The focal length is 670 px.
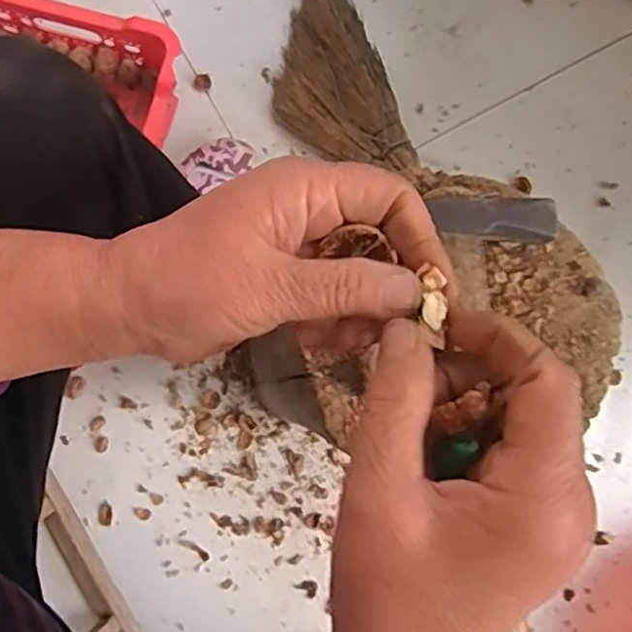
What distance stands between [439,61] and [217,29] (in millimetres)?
276

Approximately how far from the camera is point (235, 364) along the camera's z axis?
0.750 meters

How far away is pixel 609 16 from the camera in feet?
2.865

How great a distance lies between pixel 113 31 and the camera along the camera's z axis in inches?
26.06

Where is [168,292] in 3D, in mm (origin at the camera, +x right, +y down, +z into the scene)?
(-52, -8, 227)

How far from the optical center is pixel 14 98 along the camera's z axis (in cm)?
27.4

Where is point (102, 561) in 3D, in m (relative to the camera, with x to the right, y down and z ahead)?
(-0.221, 0.249, 0.694)

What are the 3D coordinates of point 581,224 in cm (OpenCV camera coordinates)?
(30.7, -11.2, 84.0)

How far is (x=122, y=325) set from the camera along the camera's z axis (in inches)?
9.33

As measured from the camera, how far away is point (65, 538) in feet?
2.245

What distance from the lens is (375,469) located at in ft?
0.717

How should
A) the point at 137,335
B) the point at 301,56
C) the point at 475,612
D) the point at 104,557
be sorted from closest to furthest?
the point at 475,612 < the point at 137,335 < the point at 104,557 < the point at 301,56

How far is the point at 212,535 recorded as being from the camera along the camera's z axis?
0.738 meters

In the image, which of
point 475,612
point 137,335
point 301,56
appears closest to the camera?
point 475,612

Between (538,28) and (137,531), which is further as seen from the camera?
(538,28)

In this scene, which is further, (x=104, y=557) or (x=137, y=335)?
(x=104, y=557)

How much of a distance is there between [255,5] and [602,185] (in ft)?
1.546

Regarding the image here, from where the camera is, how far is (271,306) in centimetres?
23.0

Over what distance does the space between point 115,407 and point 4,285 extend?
52.3 centimetres

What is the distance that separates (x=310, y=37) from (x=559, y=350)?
1.867 ft

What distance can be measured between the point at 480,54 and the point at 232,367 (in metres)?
0.487

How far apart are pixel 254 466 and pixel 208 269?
0.558 m
